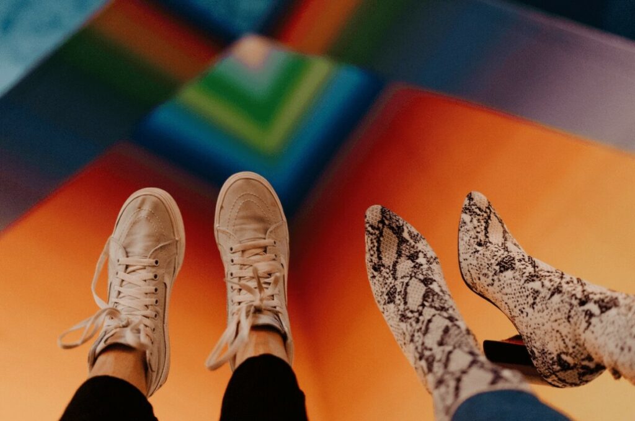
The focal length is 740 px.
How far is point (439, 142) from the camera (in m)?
1.179
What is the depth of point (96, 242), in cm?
110.2
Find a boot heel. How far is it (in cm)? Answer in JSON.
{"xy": [513, 357], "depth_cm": 83.9}
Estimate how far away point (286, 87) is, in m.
1.216
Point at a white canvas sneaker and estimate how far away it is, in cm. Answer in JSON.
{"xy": [137, 283], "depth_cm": 93.1}
